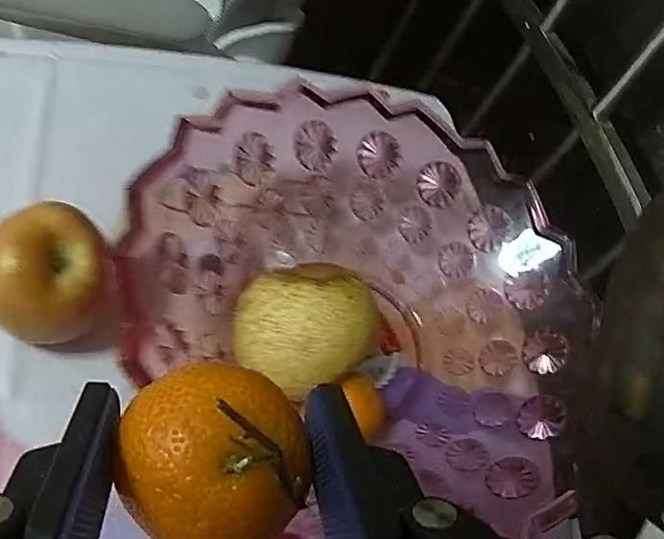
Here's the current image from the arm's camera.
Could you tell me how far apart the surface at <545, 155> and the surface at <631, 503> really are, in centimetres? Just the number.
47.7

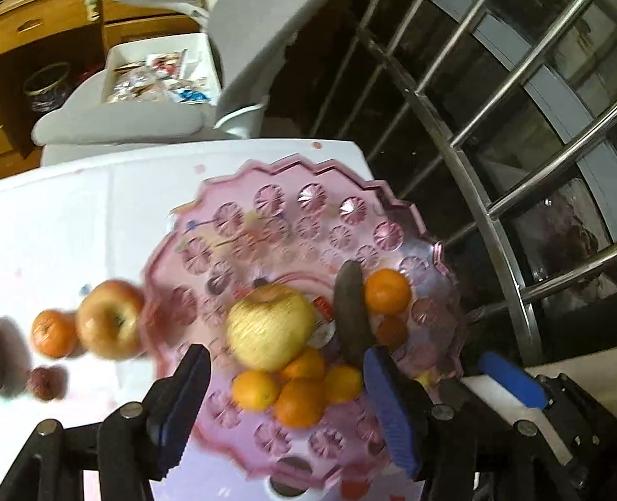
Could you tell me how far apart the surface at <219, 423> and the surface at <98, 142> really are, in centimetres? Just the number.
34.5

